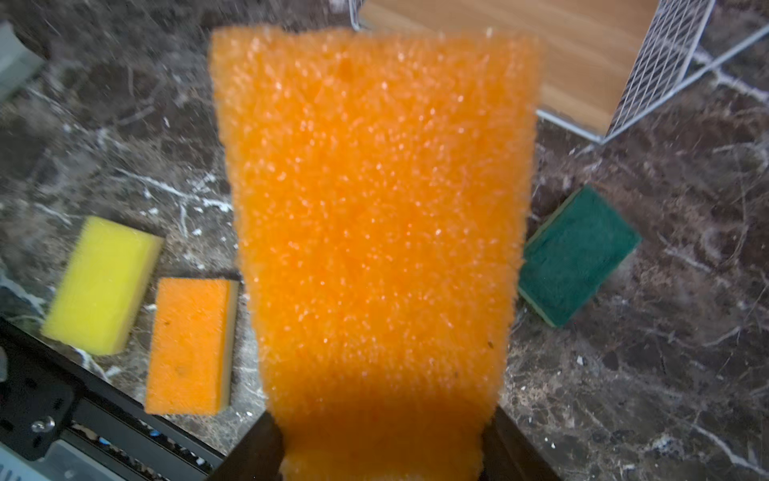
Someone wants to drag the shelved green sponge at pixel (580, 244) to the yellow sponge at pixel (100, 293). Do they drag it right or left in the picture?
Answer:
left
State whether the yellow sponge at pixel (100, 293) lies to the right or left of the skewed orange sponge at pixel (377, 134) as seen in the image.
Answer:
left
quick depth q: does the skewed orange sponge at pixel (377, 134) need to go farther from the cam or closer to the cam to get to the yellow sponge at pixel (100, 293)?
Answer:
farther
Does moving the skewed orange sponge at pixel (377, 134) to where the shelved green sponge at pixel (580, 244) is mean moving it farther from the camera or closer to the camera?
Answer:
farther
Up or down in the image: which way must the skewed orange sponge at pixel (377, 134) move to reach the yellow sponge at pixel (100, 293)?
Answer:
down
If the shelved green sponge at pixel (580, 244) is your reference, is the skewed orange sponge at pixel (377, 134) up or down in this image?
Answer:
up
